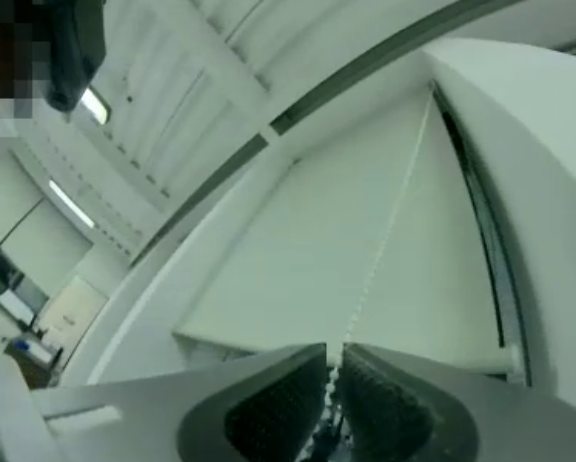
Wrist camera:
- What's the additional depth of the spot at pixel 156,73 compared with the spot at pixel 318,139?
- Relative to the camera, the spot at pixel 156,73 is deeper than the spot at pixel 318,139 by 0.42 m.
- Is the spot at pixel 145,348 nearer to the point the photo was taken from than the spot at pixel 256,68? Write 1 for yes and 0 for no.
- 1
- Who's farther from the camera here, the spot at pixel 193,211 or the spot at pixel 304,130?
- Comparing the spot at pixel 304,130 and the spot at pixel 193,211, the more distant object is the spot at pixel 193,211.
